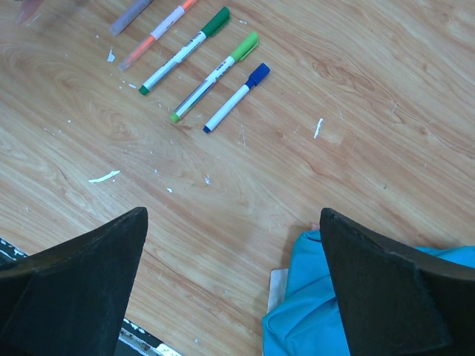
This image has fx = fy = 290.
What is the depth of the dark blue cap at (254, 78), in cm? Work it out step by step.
Actual size ~ 3.2 cm
Edges: (247, 85), (267, 66)
Apparent size = sqrt((267 - 247)**2 + (85 - 66)**2) = 28 px
Distance = focal length * actual size / apparent size = 290 * 3.2 / 28 = 33.1 cm
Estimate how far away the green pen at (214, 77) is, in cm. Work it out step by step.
Actual size ~ 14.1 cm
Edges: (172, 120), (257, 35)
Apparent size = sqrt((257 - 172)**2 + (120 - 35)**2) = 120 px
Distance = focal length * actual size / apparent size = 290 * 14.1 / 120 = 34.1 cm
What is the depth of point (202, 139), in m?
0.328
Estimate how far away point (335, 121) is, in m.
0.346
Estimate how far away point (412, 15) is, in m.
0.370
